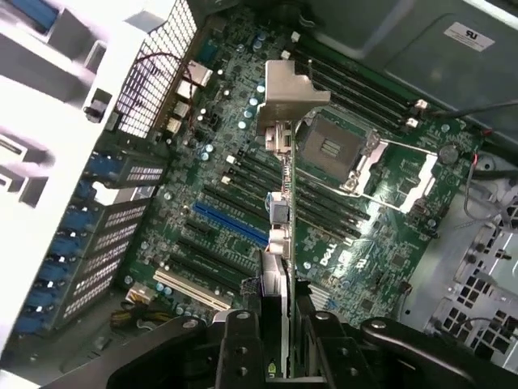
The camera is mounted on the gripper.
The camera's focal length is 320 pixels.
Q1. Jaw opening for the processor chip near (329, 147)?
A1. About 62 millimetres.

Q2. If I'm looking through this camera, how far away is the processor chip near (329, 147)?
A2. About 325 millimetres.

